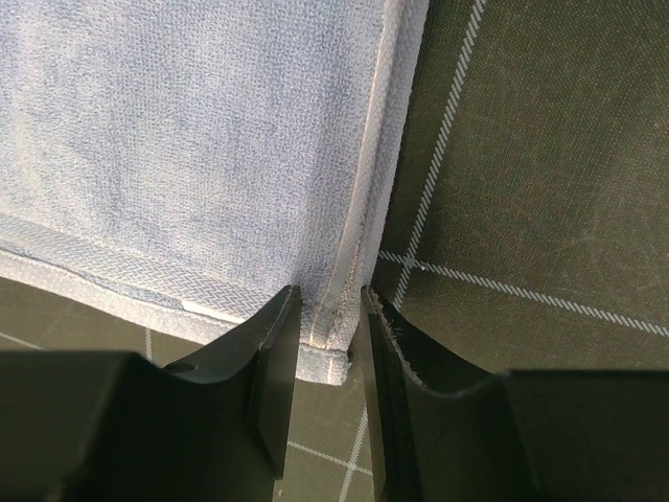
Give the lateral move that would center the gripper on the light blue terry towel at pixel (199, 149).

5 centimeters left.

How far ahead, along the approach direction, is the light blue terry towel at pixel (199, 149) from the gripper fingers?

4 centimeters.

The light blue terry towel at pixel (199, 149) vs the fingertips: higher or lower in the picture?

Higher.

